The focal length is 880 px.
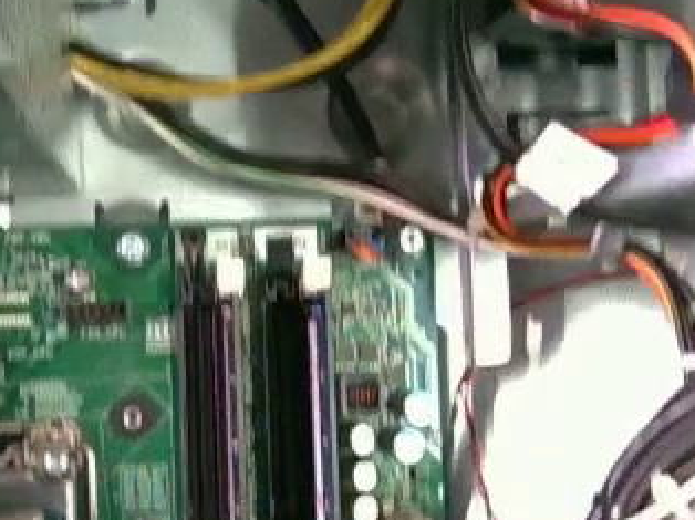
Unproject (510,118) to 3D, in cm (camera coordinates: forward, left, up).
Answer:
(25.0, -4.3, 3.8)

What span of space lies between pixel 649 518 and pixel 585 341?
0.078 meters

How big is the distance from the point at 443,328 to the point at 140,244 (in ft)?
0.281

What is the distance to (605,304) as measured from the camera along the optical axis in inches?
10.35

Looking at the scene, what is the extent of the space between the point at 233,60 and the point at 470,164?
70 mm

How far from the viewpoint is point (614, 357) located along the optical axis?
263mm

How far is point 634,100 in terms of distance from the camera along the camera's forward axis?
25.7cm

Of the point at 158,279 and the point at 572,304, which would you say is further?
the point at 572,304

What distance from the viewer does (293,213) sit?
23.7 centimetres

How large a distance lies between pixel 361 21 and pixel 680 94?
0.063 metres

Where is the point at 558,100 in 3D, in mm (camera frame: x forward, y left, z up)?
(252, -57, 43)

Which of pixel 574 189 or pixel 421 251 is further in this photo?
pixel 421 251

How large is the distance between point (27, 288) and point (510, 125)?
0.137 meters

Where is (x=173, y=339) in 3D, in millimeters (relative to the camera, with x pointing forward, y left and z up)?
(223, 45, -21)

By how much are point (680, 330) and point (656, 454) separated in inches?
1.23

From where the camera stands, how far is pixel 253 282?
222 mm

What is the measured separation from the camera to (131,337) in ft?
0.723

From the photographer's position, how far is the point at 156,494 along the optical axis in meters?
0.219

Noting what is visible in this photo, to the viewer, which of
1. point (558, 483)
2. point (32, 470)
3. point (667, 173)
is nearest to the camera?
point (667, 173)

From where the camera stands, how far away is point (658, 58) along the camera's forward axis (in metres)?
0.259

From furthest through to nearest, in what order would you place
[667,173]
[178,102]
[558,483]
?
1. [558,483]
2. [178,102]
3. [667,173]

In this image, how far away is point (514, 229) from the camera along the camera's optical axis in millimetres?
222

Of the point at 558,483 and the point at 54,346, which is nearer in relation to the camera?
the point at 54,346
